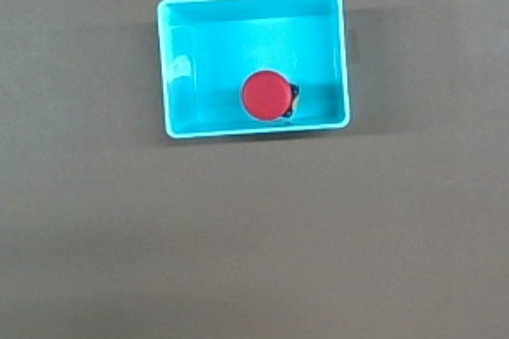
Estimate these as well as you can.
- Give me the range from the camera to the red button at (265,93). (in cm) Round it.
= 51
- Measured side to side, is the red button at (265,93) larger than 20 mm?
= Yes
